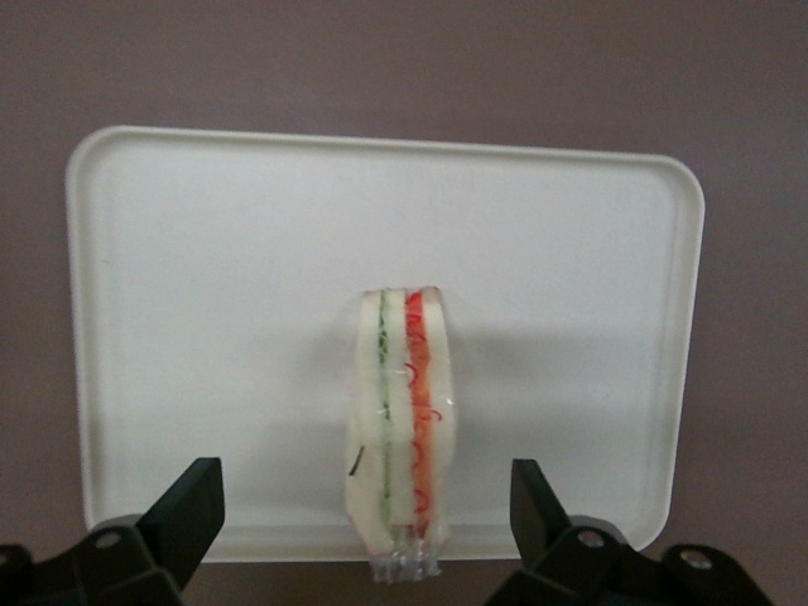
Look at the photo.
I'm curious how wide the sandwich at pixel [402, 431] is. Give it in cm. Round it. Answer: Looks like 6 centimeters.
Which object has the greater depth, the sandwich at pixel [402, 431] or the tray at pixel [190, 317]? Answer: The tray, by depth.
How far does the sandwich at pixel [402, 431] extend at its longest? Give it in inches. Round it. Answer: 6 inches end to end.
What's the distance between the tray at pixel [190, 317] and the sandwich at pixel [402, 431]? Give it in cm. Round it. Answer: It comes to 15 centimeters.
